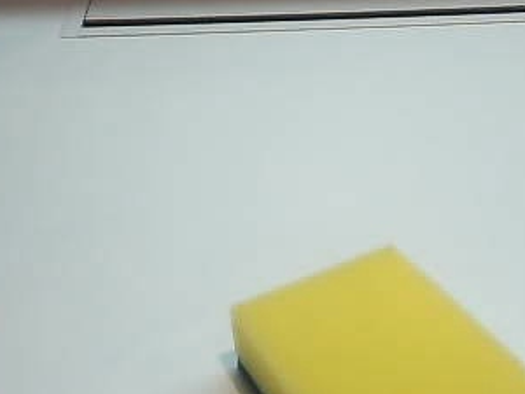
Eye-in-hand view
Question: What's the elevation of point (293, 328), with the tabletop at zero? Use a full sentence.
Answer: Measured up from the tabletop, point (293, 328) is at 3 cm.

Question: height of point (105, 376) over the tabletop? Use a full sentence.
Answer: Relative to the tabletop, the height of point (105, 376) is 0 cm.

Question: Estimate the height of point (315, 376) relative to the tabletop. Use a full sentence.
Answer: Measured up from the tabletop, point (315, 376) is at 3 cm.

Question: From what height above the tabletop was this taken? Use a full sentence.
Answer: The lens's height over the tabletop is 23 cm.

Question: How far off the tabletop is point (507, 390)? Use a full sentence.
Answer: Point (507, 390) is 3 cm above the tabletop.

